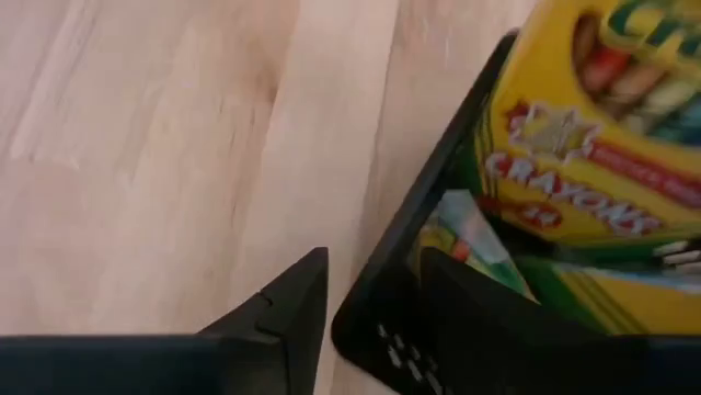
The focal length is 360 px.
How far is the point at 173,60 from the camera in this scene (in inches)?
6.10

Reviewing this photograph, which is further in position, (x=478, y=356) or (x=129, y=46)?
(x=129, y=46)

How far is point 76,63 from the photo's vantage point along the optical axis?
0.490 ft

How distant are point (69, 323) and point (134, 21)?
0.418 feet

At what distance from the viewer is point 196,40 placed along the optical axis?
15.8 cm

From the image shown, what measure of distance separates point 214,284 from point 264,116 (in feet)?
0.239

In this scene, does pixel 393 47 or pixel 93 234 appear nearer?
pixel 93 234

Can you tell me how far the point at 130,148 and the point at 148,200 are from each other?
0.023 meters

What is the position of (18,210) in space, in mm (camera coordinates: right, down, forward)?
(-126, 4, 134)

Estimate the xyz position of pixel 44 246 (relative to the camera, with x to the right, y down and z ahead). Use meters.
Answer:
(-0.115, 0.017, 0.133)

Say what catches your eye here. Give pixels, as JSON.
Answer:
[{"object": "wall", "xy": [412, 211]}]

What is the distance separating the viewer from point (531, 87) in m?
0.073

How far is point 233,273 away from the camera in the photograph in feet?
0.457

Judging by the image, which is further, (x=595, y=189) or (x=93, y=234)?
(x=93, y=234)

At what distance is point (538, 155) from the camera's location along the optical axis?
0.259 feet

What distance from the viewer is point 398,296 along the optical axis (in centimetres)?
9.6

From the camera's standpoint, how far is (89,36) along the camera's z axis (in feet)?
0.500

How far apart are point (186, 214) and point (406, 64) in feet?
0.393
